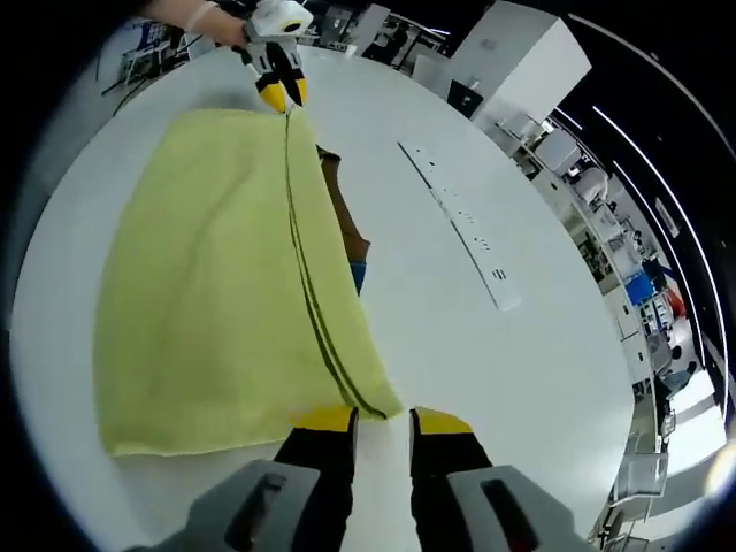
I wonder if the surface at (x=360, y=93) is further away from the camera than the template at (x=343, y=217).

Yes.

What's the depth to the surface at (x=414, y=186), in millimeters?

Approximately 273 millimeters.

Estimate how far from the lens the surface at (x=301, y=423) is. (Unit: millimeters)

Approximately 84 millimeters.

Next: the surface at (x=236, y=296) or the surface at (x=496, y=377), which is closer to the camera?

The surface at (x=236, y=296).

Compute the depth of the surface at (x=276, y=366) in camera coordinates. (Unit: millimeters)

Approximately 117 millimeters.

